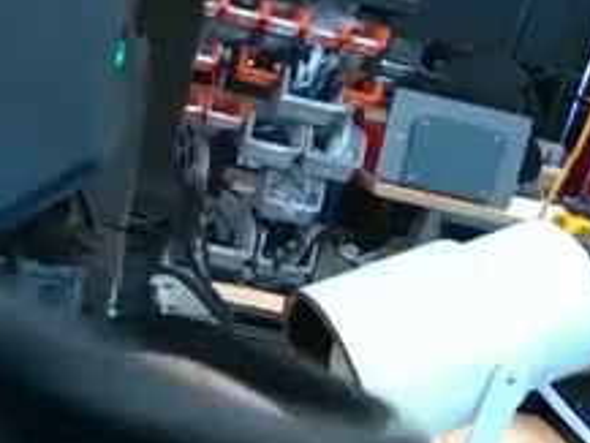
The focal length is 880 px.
The spot at (436,118) sits 7.5 ft from the camera.
Between the spot at (314,305) and the spot at (254,237), the one lying at greater depth is the spot at (254,237).
In camera coordinates, the spot at (256,207) has a depth of 7.5 ft.
Seen from the camera, the spot at (496,93) lies at a depth of 8.1 ft.
The range from the camera to the spot at (42,120) is 0.4 ft.
In the real scene, the spot at (314,305) and the spot at (496,93) are separated by 6.7 ft, point to point.
The spot at (352,31) is at a depth of 7.2 ft.
